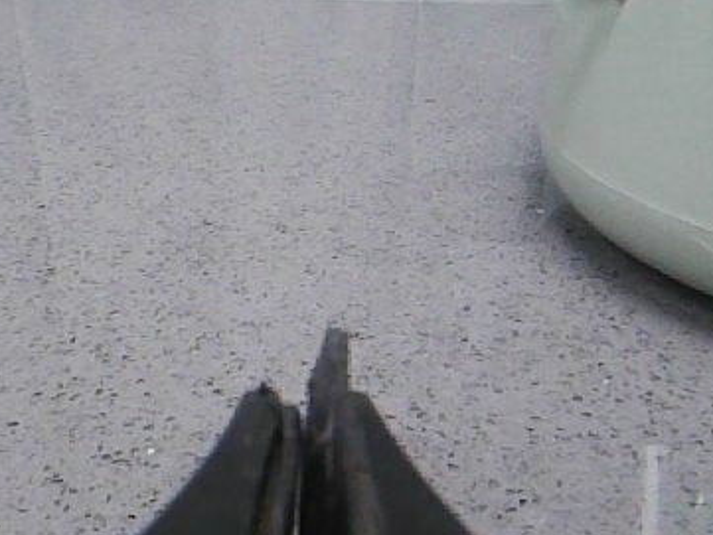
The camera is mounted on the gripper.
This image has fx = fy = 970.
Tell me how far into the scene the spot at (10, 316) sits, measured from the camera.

12.0 in.

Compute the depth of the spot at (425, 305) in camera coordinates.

12.6 in.

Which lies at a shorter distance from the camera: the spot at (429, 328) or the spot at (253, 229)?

The spot at (429, 328).

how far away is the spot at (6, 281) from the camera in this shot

12.7 in.

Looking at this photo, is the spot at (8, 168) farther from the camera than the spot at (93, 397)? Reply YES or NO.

YES.

